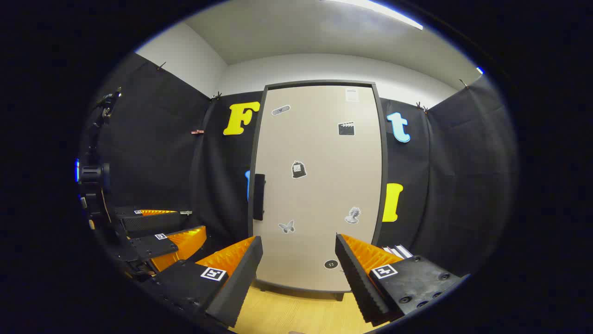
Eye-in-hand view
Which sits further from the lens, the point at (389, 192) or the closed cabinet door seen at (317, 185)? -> point at (389, 192)
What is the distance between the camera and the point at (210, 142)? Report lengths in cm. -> 100.0
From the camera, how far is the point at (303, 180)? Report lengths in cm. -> 39.3
